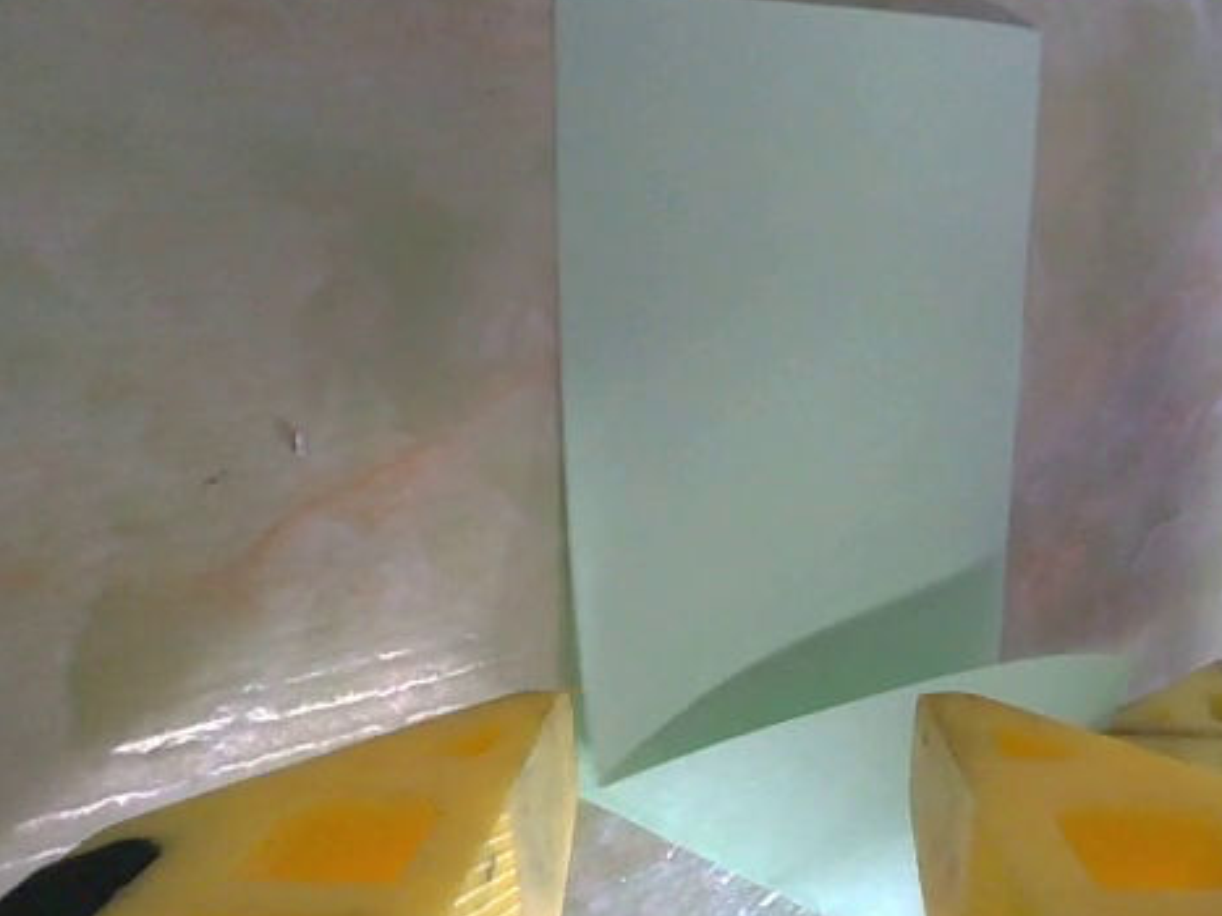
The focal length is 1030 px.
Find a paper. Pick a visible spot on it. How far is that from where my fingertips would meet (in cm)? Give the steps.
Where the fingertips would meet: at (742, 679), depth: about 9.5 cm
Paper: at (796, 181), depth: about 14.3 cm
Ahead = object depth - fingertip depth = 14.3 - 9.5 = 4.8 cm
Right of the fingertips: about 0.8 cm
Down from the fingertips: about -5.4 cm
Total distance = sqrt(ahead^2 + right^2 + down^2) = sqrt(4.8^2 + 0.8^2 + (-5.4)^2) = 7.3 cm
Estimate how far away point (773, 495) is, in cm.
15.2
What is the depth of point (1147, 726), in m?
0.18
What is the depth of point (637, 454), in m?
0.13
